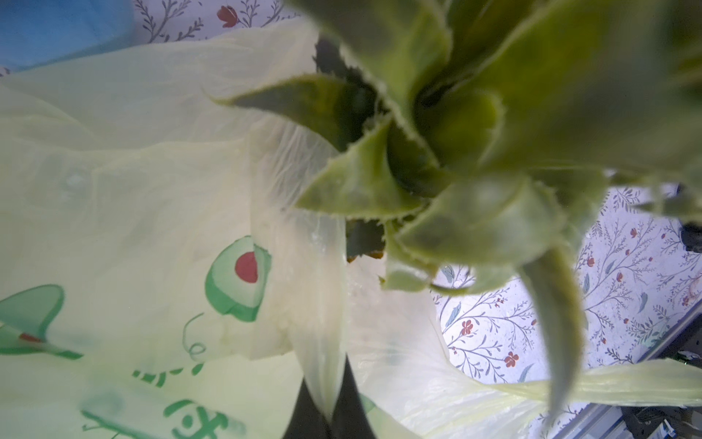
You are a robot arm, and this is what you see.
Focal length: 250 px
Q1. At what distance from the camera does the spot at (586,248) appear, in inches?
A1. 11.5

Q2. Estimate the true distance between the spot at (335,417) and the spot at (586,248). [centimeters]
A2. 37.8

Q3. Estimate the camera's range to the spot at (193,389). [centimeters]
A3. 18.3

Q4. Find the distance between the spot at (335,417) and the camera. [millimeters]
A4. 62

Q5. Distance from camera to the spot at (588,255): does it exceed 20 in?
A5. Nope.

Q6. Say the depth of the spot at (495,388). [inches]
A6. 10.5

